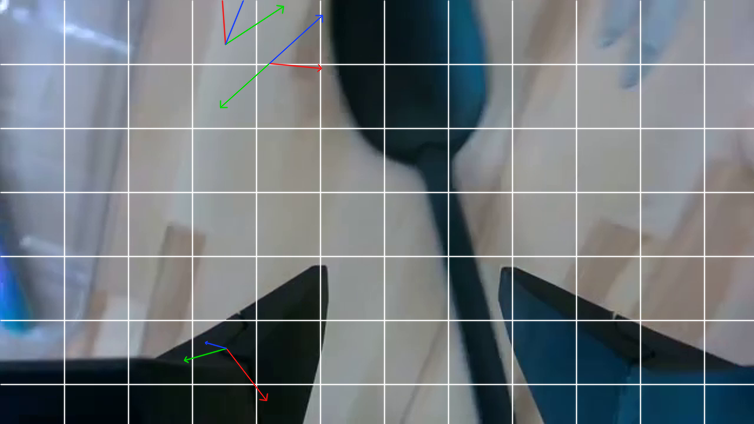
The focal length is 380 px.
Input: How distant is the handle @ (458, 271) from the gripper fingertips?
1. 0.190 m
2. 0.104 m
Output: 2
